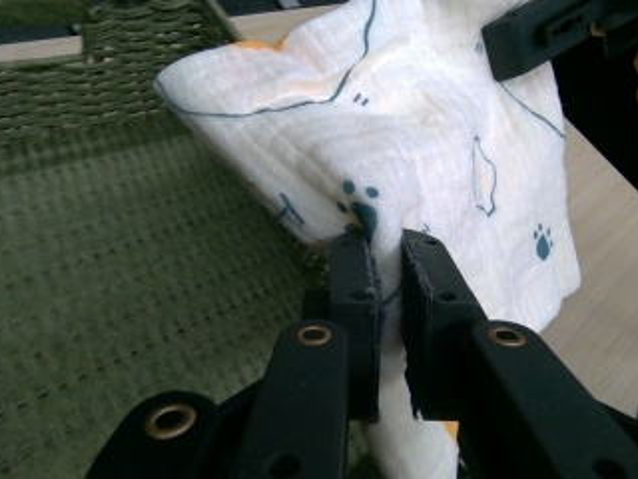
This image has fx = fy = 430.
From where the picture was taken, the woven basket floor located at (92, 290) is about 0.30 m away.
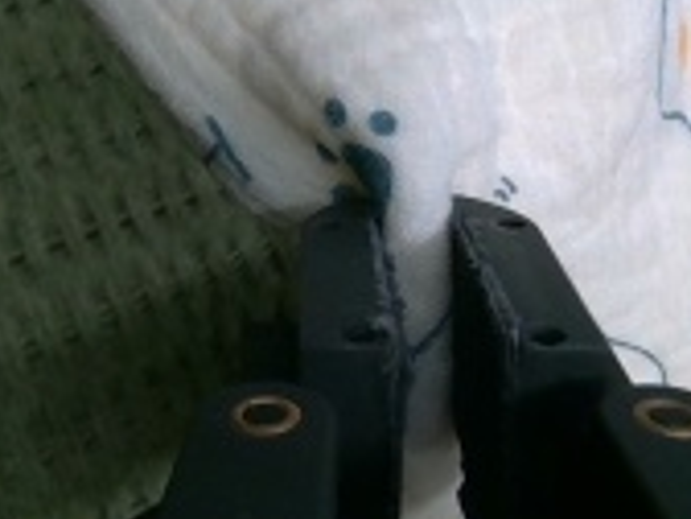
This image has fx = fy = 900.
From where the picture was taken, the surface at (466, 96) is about 0.10 m away.
